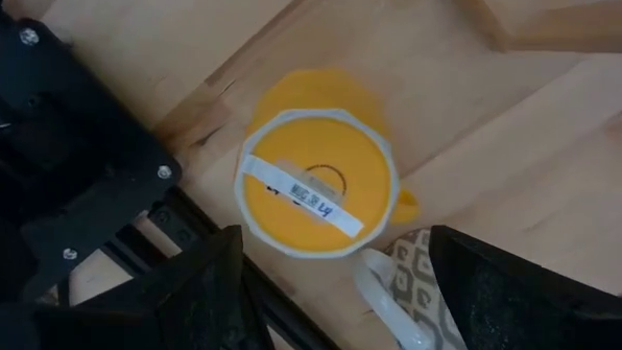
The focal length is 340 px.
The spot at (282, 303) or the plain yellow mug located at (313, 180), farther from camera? The spot at (282, 303), I'd say.
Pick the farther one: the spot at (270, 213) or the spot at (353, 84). The spot at (353, 84) lies farther out.
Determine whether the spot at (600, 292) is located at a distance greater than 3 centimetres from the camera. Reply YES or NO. YES
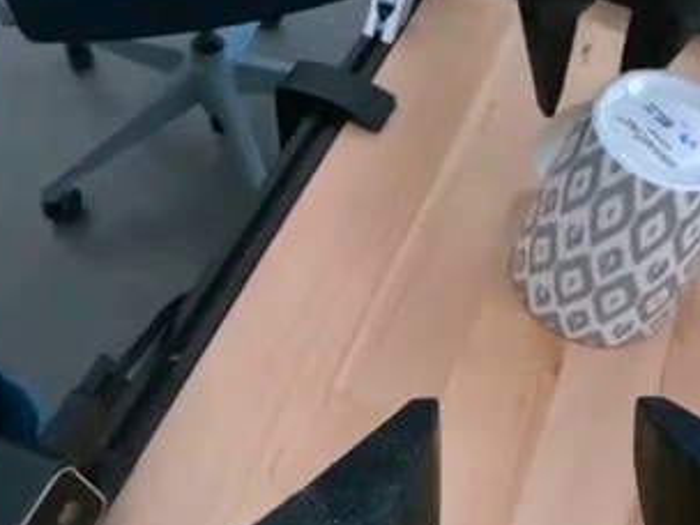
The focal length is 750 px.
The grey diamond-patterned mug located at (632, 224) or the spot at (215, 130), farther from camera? The spot at (215, 130), I'd say.
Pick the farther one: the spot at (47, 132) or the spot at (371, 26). The spot at (47, 132) lies farther out.
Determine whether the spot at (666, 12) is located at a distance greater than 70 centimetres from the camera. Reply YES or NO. NO
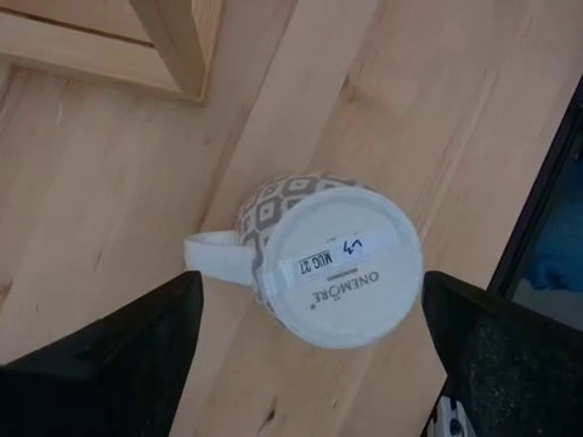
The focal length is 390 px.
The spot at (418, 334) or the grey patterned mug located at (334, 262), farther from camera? The spot at (418, 334), I'd say.
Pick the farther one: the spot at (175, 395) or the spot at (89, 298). The spot at (89, 298) lies farther out.
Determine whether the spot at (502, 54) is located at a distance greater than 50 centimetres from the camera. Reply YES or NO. NO
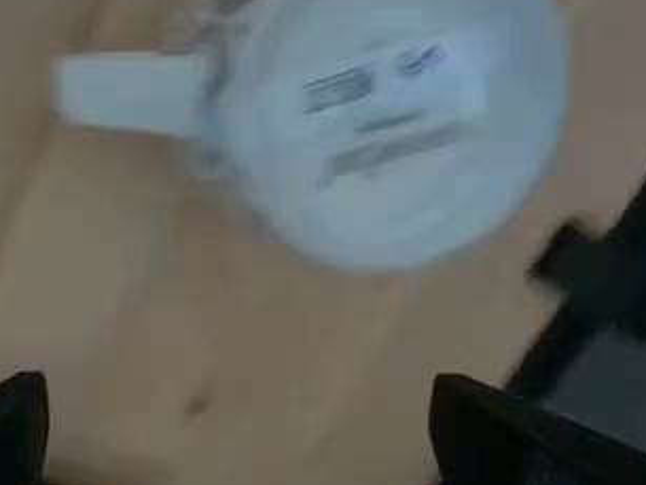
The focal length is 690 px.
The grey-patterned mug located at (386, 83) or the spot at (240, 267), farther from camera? The spot at (240, 267), I'd say.
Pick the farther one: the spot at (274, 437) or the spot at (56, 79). The spot at (274, 437) lies farther out.
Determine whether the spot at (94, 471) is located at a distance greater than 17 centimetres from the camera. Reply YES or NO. YES
